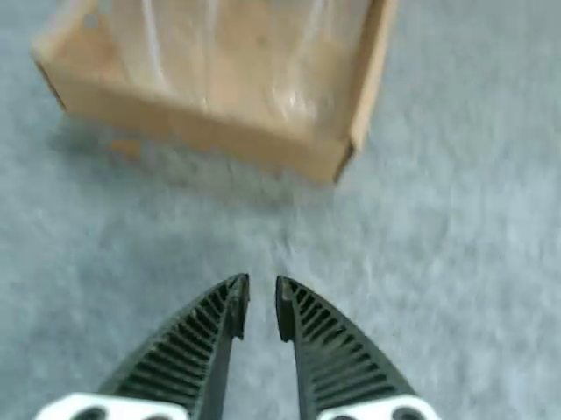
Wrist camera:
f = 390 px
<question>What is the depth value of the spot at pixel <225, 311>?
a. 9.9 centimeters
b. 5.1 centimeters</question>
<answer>a. 9.9 centimeters</answer>
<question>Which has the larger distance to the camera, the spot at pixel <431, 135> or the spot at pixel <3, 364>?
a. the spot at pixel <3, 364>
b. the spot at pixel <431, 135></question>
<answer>b. the spot at pixel <431, 135></answer>
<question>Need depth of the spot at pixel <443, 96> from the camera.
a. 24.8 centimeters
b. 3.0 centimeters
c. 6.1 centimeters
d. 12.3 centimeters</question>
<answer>a. 24.8 centimeters</answer>
